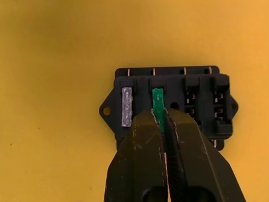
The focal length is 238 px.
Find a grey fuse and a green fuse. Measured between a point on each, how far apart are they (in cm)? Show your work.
Grey fuse: pixel (126, 107), depth ≈ 12.2 cm
Green fuse: pixel (157, 100), depth ≈ 10.6 cm
Offset in the image plane ≈ 1.5 cm
Depth offset = 12.2 − 10.6 = 1.6 cm
Distance = √(offset in the image plane² + depth offset²) = √(1.5² + 1.6²) = 2.2 cm
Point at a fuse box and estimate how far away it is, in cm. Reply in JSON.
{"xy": [198, 101], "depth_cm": 12.6}
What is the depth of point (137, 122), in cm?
7.9
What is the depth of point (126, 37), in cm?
15.3
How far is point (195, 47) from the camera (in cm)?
15.3
